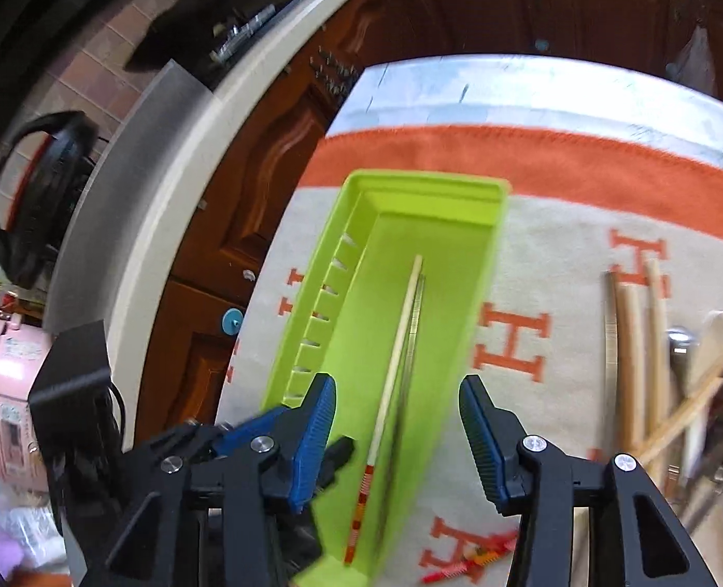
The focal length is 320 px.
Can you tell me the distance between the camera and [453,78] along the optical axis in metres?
0.29

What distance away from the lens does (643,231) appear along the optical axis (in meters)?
0.16

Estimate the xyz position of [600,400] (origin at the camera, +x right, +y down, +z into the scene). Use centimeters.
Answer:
(14.6, 6.5, 14.7)

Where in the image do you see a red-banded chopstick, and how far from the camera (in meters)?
(466, 565), 0.148 meters

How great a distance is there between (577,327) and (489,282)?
0.07 m

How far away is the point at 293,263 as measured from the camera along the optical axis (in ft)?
0.97

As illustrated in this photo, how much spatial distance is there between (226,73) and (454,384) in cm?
51.7

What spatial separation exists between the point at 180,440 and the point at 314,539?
0.11 metres

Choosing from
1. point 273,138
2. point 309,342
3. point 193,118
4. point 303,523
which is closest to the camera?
point 303,523

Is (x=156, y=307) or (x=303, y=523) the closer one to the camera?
(x=303, y=523)

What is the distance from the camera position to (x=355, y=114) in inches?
13.30

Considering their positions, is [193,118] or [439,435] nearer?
[439,435]

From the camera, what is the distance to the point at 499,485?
6.2 cm

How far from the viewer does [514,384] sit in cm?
17.8

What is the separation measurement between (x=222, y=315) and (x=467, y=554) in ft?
1.28

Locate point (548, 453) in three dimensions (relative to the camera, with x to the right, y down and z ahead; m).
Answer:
(0.047, 0.041, 0.064)

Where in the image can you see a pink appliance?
(4, 397)

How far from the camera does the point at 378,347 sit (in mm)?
228

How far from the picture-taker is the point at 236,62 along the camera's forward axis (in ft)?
1.24
